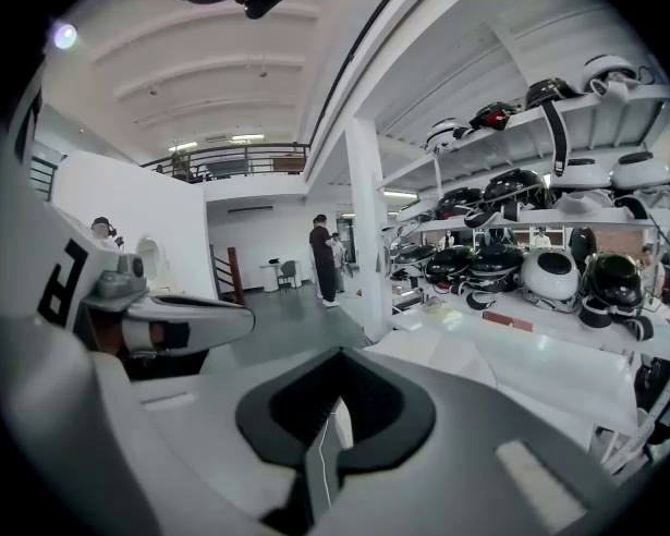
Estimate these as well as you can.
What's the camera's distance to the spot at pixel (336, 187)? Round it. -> about 153 inches
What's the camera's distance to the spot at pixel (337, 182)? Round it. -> about 142 inches
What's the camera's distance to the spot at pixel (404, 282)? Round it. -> about 47 inches
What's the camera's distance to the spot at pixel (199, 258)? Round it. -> about 71 inches
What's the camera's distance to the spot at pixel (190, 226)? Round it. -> about 67 inches
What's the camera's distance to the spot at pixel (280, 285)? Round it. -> about 179 inches
